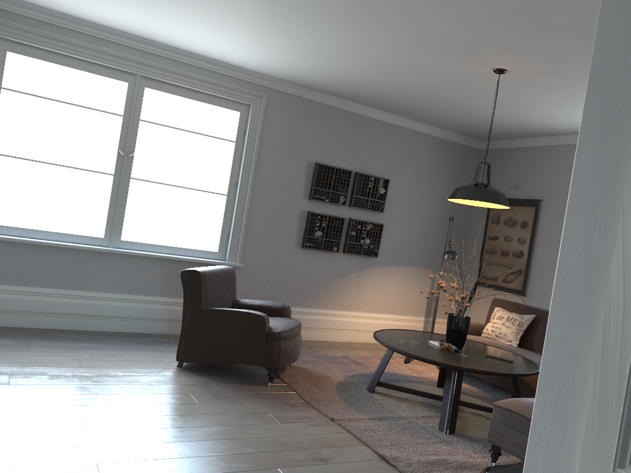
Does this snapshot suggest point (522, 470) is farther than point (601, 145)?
Yes

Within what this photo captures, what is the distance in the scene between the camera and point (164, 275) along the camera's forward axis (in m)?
5.38

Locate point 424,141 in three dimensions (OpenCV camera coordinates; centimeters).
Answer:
(136, -114, 680)

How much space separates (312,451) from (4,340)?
2.74m

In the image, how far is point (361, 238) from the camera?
6383mm

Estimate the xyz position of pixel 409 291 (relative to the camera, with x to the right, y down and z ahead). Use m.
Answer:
(1.18, 0.73, 6.89)

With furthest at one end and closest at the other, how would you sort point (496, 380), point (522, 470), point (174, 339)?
1. point (174, 339)
2. point (496, 380)
3. point (522, 470)

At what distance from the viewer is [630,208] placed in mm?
1224

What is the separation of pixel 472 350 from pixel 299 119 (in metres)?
3.03

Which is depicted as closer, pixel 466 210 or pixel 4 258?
pixel 4 258

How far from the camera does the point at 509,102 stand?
5.19 m

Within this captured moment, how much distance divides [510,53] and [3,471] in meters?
3.96

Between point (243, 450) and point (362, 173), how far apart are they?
12.9ft

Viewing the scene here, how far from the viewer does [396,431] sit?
364 cm

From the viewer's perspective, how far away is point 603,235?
4.28 feet

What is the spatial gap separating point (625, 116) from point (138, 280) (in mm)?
4712

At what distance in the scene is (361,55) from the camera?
14.8 feet

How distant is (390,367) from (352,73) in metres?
2.84

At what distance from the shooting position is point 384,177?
21.5 feet

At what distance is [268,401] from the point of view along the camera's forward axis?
12.7ft

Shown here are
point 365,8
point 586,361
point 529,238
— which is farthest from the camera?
point 529,238

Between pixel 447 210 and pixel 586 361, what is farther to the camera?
pixel 447 210

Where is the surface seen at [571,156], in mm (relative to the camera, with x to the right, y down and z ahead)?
(2850, -849, 6082)
